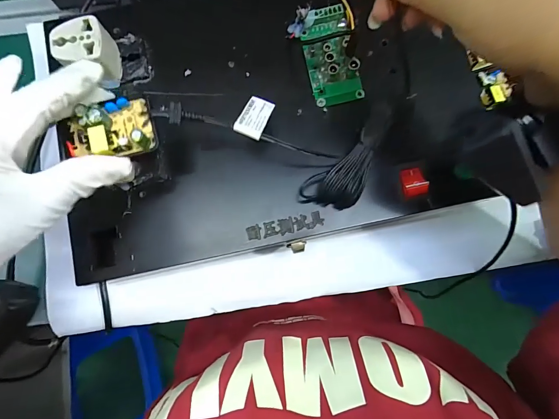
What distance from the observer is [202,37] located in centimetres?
28.6

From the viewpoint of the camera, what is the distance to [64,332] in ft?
1.001

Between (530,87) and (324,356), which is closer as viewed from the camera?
(530,87)

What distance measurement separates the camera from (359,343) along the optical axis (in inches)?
10.04

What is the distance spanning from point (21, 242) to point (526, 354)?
1.168 ft

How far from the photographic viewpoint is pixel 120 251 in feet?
0.835

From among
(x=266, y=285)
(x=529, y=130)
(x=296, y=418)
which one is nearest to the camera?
(x=529, y=130)

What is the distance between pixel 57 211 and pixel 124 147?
5.4 cm

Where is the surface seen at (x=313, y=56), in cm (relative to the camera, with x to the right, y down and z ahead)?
(2.8, -12.7, 27.2)

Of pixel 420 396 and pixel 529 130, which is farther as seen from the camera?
pixel 420 396

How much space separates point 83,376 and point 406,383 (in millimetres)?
1069

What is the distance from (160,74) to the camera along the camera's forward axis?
0.276 metres

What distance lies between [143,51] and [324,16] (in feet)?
0.501

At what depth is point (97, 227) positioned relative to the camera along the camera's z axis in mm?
255

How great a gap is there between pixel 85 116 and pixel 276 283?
0.203m

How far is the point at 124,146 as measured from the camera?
0.206 metres

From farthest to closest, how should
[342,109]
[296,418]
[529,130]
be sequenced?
[342,109]
[296,418]
[529,130]

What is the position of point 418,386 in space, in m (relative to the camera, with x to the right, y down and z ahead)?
(0.092, 0.117, 0.215)

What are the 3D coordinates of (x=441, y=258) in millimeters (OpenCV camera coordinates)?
(142, 44, 287)

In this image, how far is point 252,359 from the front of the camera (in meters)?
0.241

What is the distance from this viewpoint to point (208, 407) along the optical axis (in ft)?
0.691

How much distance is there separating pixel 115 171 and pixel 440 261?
10.57 inches
